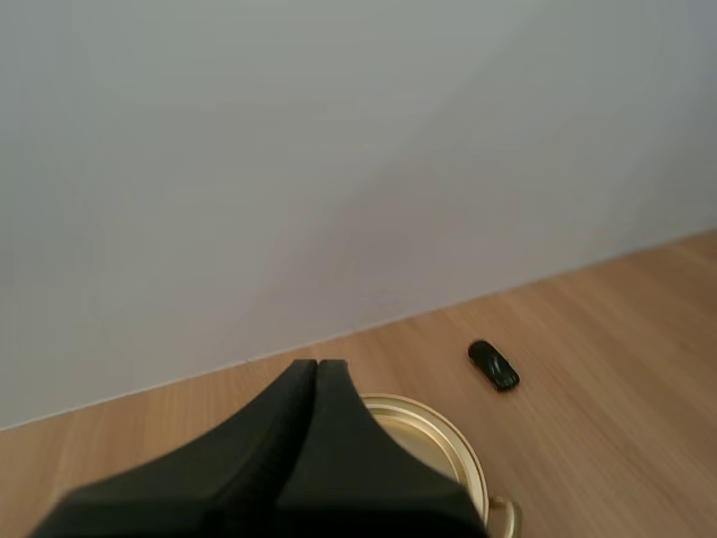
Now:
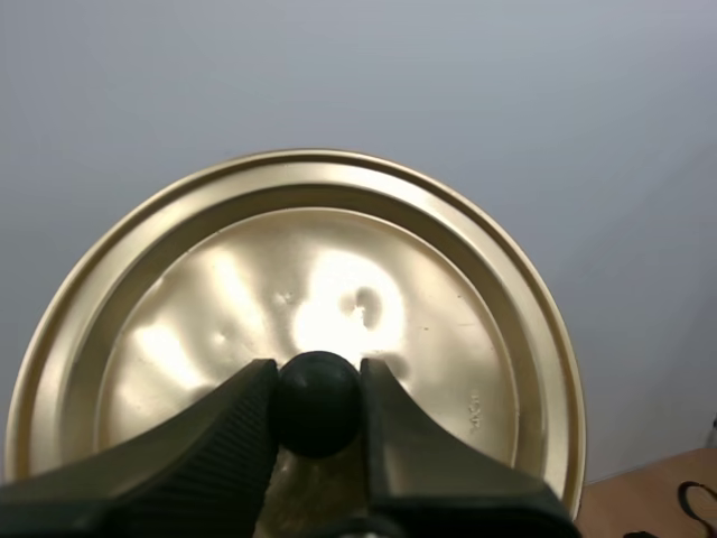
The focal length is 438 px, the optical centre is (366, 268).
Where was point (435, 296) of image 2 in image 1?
out of view
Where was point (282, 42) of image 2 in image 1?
out of view
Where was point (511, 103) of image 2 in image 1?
out of view
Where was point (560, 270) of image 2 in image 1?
out of view
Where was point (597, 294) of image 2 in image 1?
[616, 18]
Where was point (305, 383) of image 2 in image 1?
moved
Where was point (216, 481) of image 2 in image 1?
on the gripper
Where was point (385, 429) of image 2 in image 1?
on the gripper
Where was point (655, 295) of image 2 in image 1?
[689, 24]
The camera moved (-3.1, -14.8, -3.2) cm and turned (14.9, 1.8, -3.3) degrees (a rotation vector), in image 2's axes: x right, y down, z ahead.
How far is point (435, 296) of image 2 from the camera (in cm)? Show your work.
In image 1: out of view, so can't triangulate
Estimated depth ~ 14.8 cm
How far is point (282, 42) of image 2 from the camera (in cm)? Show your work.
In image 1: out of view, so can't triangulate
Estimated depth ~ 33.2 cm
